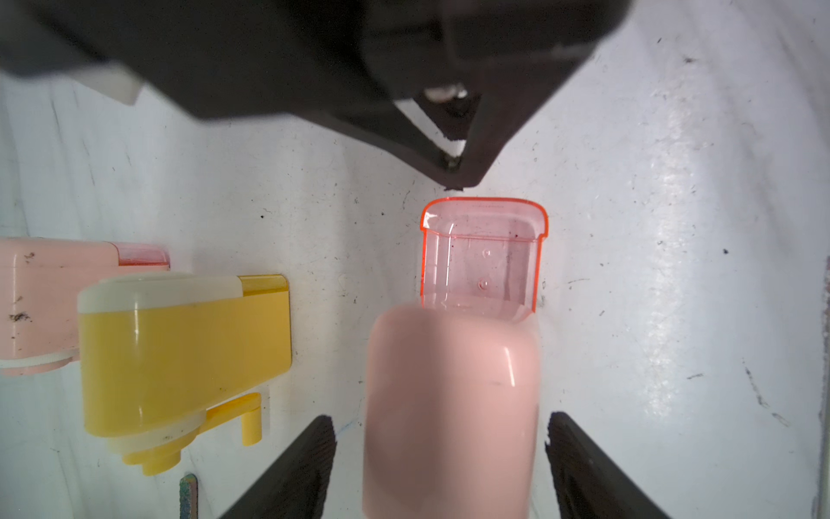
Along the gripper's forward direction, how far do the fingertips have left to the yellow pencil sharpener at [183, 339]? About 4.2 cm.
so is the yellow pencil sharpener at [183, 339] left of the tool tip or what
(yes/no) Yes.
